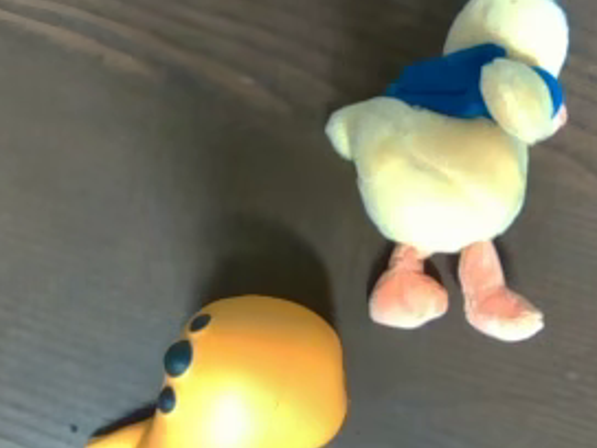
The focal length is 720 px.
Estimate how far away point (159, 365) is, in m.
0.301
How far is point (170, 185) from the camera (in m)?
0.311
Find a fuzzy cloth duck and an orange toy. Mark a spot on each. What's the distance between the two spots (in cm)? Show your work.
Fuzzy cloth duck: pixel (435, 139), depth ≈ 25.5 cm
Orange toy: pixel (251, 405), depth ≈ 24.0 cm
Gap across the image ≈ 11.2 cm
Depth gap = 25.5 − 24.0 = 1.5 cm
Distance = √(gap across the image² + depth gap²) = √(11.2² + 1.5²) = 11.3 cm
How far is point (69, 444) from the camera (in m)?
0.295
